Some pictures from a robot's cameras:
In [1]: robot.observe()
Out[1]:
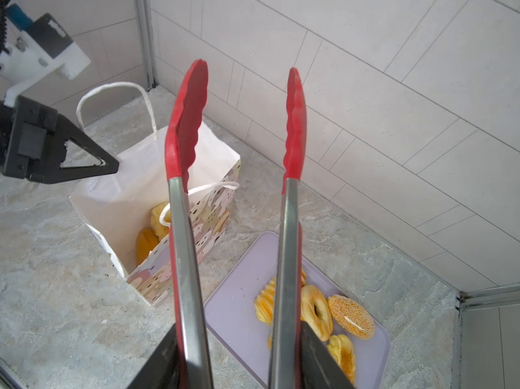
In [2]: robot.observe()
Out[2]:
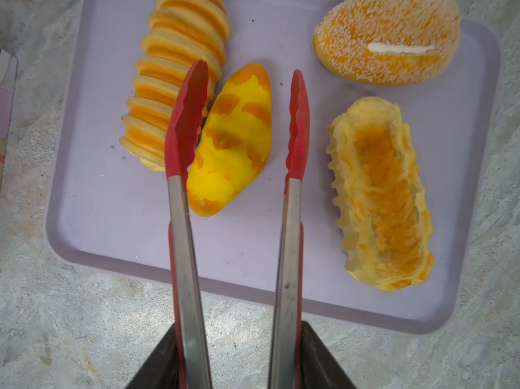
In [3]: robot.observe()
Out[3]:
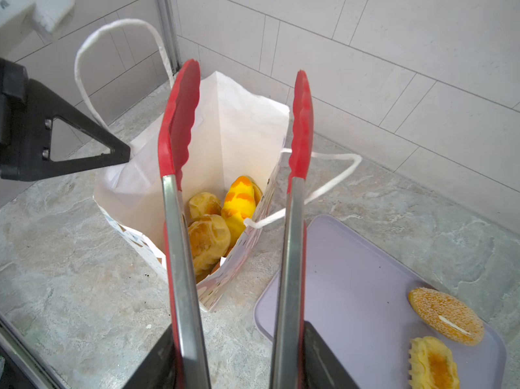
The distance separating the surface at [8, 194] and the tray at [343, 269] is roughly 735 mm.
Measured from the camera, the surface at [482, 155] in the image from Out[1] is 477 mm away.
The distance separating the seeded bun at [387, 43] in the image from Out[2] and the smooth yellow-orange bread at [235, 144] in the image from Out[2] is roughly 131 mm.
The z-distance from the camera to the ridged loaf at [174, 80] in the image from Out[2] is 172 mm.
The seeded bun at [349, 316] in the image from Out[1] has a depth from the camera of 476 mm.
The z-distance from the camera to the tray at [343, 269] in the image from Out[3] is 446 mm.
